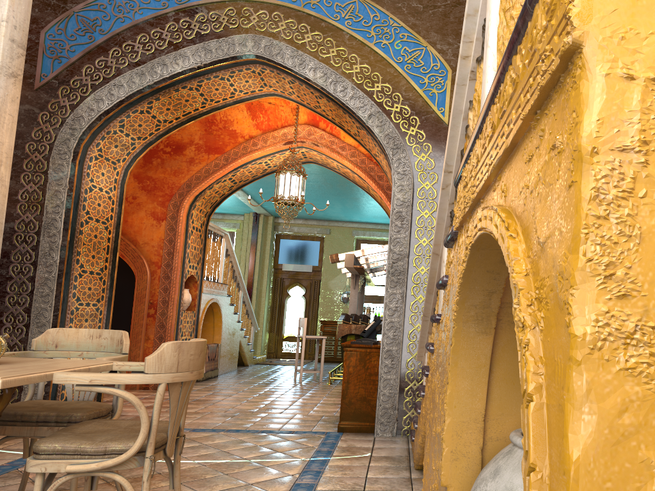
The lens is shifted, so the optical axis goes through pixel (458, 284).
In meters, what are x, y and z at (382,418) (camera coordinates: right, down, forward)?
(-0.85, 1.54, 6.28)

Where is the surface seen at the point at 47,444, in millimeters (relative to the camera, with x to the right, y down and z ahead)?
(-1965, 771, 2621)

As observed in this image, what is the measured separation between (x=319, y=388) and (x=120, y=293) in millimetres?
4007

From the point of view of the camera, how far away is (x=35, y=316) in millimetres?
5940

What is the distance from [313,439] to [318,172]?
7.17 metres

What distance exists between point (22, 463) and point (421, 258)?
4163 millimetres

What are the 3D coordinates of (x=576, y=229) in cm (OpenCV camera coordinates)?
(17, -8, 77)

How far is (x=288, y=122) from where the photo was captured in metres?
9.48

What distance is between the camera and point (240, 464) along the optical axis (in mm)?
4834

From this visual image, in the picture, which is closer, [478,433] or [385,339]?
[478,433]

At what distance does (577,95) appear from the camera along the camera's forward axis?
31.6 inches

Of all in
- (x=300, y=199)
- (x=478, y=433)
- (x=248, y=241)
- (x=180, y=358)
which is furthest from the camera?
(x=248, y=241)

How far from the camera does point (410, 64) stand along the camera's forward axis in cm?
670

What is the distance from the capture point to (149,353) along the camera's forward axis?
916 cm

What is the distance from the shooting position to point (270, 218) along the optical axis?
55.2ft

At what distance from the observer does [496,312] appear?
2.05 metres

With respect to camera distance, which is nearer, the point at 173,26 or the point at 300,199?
the point at 173,26

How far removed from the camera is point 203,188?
30.9 ft

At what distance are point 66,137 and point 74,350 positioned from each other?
11.3 ft

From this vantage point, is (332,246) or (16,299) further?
(332,246)

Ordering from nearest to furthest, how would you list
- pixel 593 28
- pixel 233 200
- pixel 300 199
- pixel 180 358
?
pixel 593 28 < pixel 180 358 < pixel 300 199 < pixel 233 200

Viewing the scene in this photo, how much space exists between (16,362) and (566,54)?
139 inches

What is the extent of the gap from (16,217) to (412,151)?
4.49 meters
